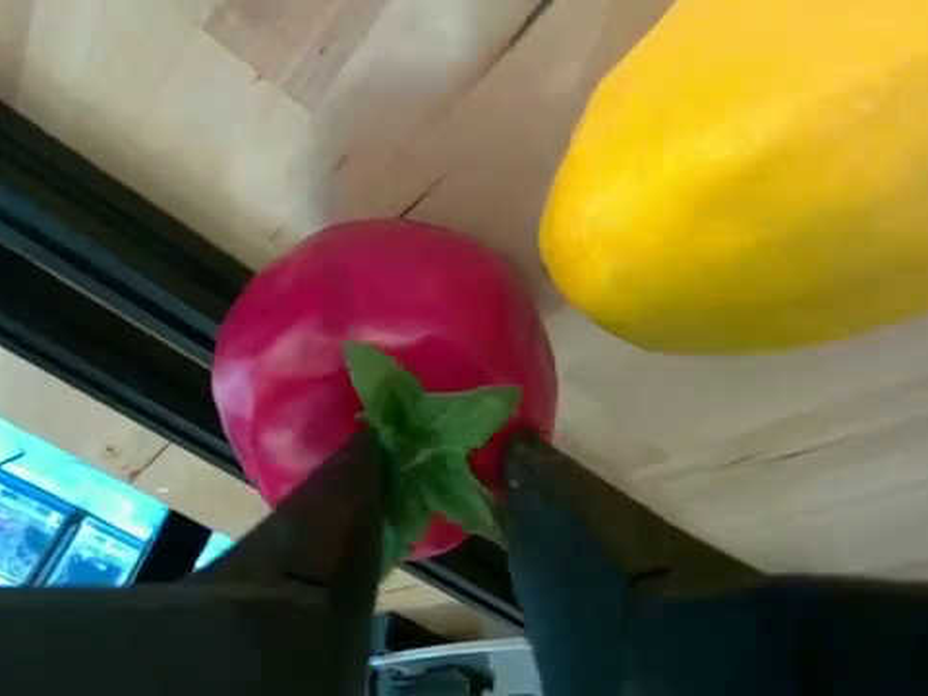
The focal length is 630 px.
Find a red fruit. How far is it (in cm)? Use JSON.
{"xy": [391, 283], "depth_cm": 10.9}
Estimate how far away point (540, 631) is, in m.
0.083
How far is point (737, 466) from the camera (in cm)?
17.4
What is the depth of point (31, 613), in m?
0.035
